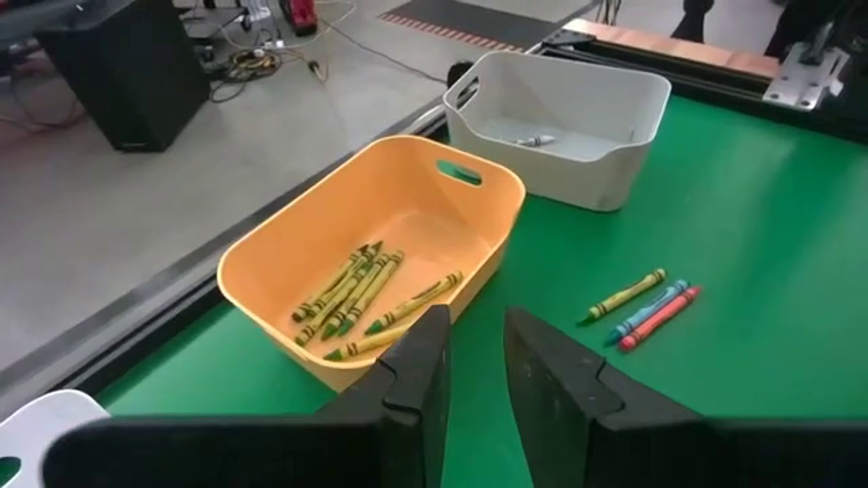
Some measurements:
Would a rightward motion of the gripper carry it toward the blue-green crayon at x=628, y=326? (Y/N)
Y.
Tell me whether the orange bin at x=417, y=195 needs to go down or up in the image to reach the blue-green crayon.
Down.
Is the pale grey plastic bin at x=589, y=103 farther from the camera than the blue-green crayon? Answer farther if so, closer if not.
Farther.
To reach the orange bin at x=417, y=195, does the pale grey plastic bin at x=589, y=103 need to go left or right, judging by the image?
Left.
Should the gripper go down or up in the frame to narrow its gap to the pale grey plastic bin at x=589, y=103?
Up.
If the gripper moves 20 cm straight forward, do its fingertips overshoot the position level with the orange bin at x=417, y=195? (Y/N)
N.
